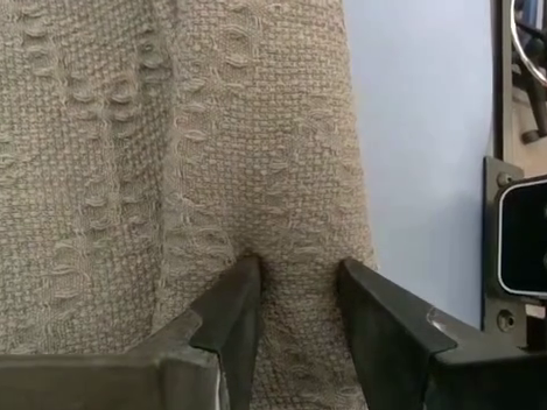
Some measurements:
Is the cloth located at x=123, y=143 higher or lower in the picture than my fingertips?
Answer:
Higher.
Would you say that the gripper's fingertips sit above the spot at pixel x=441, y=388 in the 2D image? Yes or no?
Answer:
Yes.
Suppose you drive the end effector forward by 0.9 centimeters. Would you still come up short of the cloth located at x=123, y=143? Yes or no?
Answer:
Yes.
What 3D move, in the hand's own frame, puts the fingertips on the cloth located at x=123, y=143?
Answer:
Left 0.05 meters; up 0.04 meters; forward 0.02 meters.
